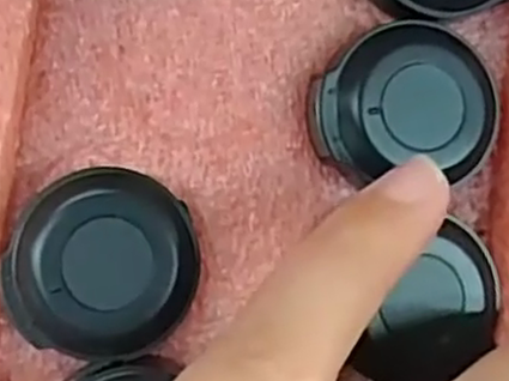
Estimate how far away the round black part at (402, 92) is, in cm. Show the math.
Edges: (307, 102), (498, 102)
Physical size ~ 3.3 cm
Size in the image = 498 - 307 = 191 px
Focal length ~ 860 px
Distance = focal length * physical size / size in the image = 860 * 3.3 / 191 = 14.9 cm
